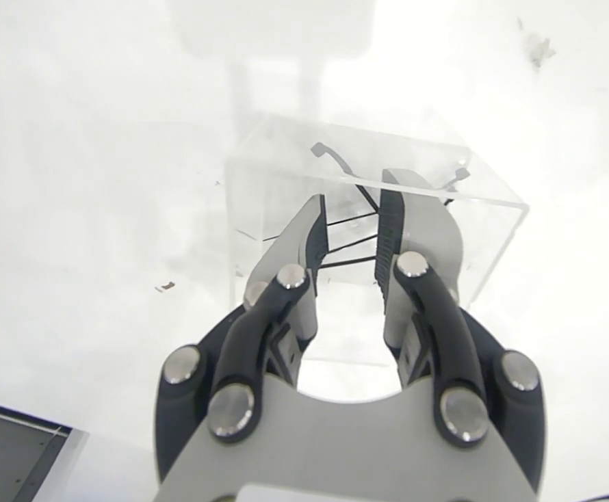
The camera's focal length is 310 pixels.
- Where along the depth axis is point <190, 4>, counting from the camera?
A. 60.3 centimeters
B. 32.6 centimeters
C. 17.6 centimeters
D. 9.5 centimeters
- D
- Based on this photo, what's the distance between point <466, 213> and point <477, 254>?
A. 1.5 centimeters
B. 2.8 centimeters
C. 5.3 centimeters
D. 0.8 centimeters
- B
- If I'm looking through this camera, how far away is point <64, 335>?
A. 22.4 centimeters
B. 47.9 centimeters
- A
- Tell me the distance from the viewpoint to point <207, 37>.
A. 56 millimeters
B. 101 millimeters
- B
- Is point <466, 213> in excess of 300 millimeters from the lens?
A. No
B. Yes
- A
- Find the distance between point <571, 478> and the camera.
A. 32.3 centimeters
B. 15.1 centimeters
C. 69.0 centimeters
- A
